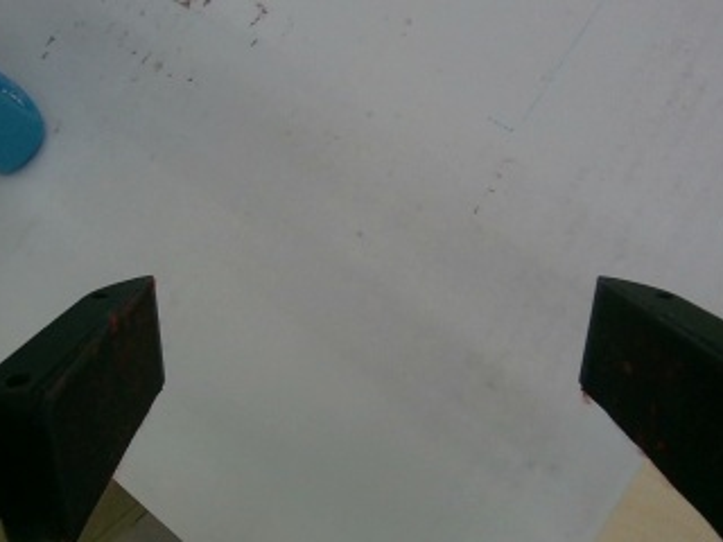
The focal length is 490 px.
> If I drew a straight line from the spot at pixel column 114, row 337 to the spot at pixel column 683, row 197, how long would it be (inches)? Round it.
about 11 inches
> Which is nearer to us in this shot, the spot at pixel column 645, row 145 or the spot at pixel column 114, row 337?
the spot at pixel column 114, row 337
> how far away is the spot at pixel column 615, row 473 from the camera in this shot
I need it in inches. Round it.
about 9 inches
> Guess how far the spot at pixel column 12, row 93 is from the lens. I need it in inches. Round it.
about 11 inches
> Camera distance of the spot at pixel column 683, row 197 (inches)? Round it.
about 10 inches
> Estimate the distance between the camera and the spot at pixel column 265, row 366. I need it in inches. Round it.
about 10 inches
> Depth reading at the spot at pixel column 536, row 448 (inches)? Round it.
about 9 inches
